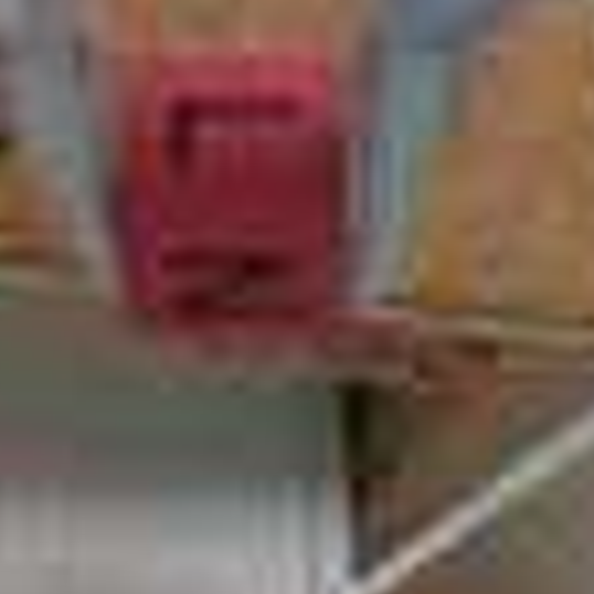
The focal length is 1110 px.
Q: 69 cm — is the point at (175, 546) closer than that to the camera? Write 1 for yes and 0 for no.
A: 1
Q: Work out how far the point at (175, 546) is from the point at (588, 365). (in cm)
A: approx 13.2 cm
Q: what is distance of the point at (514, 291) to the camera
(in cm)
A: 27.8 cm.
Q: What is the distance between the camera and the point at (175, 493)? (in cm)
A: That's 34.3 cm.
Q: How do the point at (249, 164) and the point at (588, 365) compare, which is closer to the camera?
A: The point at (249, 164) is closer.
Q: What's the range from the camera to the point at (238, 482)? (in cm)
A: The depth is 35.1 cm.
